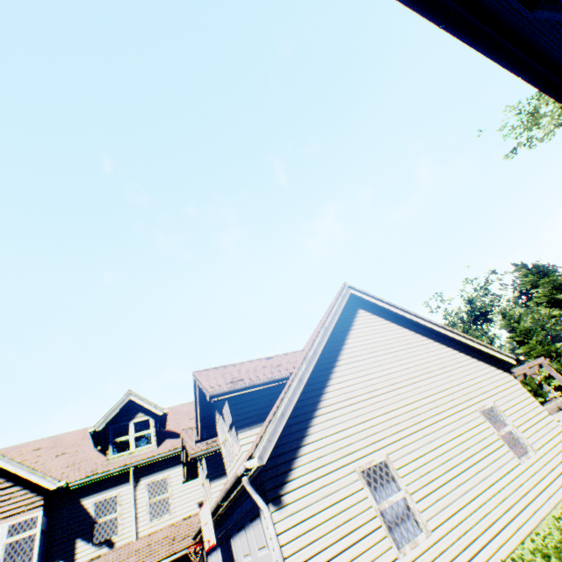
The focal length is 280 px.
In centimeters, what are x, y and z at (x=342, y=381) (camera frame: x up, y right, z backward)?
(-285, 173, -795)

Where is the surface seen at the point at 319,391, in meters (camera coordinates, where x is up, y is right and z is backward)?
(-2.94, 1.02, -7.50)

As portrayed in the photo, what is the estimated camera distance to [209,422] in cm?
960

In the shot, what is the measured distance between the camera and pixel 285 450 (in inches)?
243

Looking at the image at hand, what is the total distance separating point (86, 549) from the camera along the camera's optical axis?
10.8 meters

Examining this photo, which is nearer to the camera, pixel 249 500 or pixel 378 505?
pixel 378 505

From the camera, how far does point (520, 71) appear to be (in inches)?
219

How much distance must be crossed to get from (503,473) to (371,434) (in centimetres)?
382

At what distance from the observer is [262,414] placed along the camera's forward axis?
806 centimetres

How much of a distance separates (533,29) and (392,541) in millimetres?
9463

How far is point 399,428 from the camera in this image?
7441 millimetres

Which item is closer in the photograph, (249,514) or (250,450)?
(250,450)

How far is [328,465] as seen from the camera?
621cm

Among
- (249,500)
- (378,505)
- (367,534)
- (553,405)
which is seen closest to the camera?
(367,534)

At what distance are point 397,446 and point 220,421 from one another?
220 inches

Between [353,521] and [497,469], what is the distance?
15.3 ft

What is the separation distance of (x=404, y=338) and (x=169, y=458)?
1246 cm

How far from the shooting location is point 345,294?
10289mm

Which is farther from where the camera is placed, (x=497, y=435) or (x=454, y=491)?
(x=497, y=435)

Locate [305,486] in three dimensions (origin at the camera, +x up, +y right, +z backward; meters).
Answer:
(-4.22, 0.50, -5.79)

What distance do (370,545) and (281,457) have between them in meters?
2.23

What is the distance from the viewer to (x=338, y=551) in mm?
5176

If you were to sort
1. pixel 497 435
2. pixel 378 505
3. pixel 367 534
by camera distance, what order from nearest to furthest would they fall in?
1. pixel 367 534
2. pixel 378 505
3. pixel 497 435
